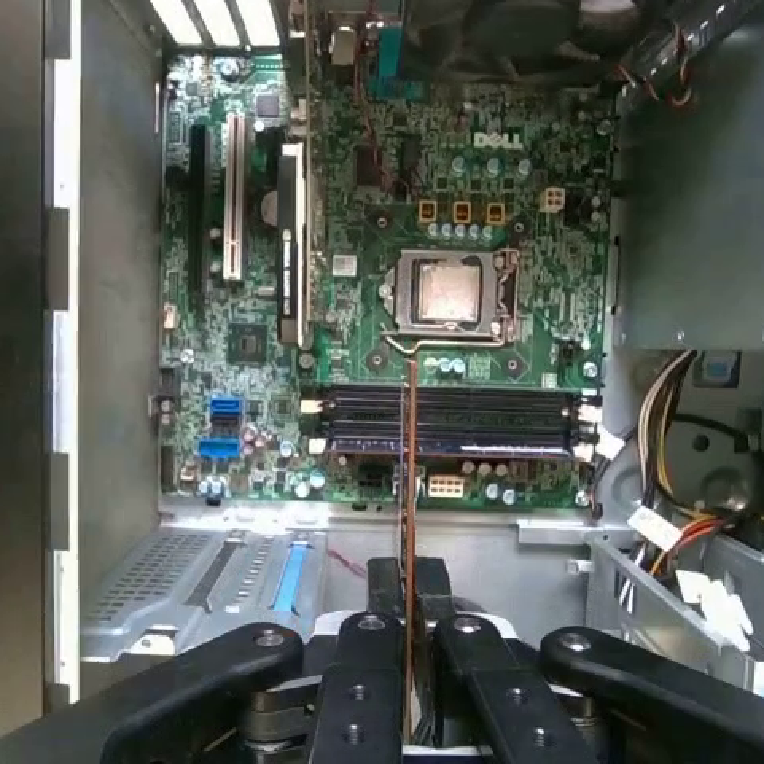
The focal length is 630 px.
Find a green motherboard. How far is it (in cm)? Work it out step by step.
Pixel: (457, 207)
Endpoints: (162, 276), (604, 293)
Size in the image = sqrt((604 - 162)^2 + (293 - 276)^2) = 442 px
Actual size ≈ 24.5 cm
Depth = focal length * actual size / size in the image = 630 * 24.5 / 442 = 34.9 cm
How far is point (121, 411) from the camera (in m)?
0.30
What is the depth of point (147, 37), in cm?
31.8
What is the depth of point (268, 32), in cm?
32.0
